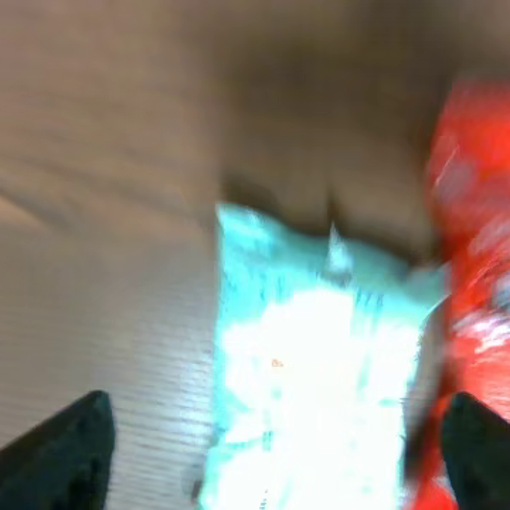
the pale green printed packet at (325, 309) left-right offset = right 1.7 centimeters
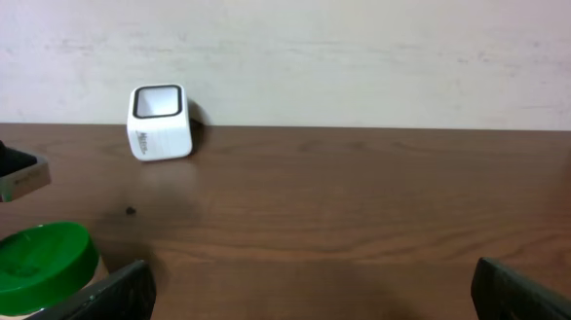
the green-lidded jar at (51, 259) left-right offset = left 17.1 centimeters
